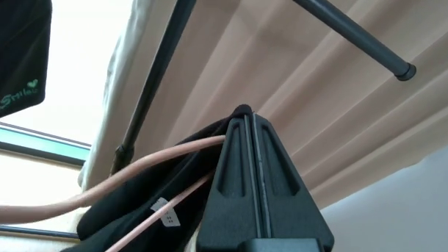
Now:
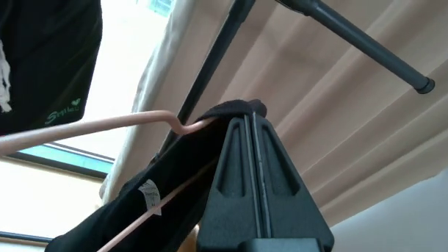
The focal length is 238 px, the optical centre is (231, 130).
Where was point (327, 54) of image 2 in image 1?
[308, 36]
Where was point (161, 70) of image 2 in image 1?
[128, 51]
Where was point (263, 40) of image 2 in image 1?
[240, 20]
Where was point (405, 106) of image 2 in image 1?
[387, 95]
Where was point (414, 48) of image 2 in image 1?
[399, 33]
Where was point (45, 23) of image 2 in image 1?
out of view
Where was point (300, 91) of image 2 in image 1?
[281, 77]
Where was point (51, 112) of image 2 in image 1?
[3, 95]
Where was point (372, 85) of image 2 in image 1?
[355, 72]
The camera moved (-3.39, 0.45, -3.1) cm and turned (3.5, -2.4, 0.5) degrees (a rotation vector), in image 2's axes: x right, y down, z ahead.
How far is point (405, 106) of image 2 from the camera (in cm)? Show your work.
Match in image 1: (387, 95)
Lens distortion: small
Corrected for the turn = (387, 95) rotated by (-3.5, 2.4, -0.5) degrees = (400, 108)
Shift in x = 400 - 405 = -5 px, too small to triangulate
Depth by eye ≈ 61.6 cm
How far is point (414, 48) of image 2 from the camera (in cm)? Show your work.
Match in image 1: (399, 33)
Lens distortion: small
Corrected for the turn = (399, 33) rotated by (-3.5, 2.4, -0.5) degrees = (409, 45)
Shift in x = 409 - 414 = -5 px, too small to triangulate
Depth by eye ≈ 47.7 cm
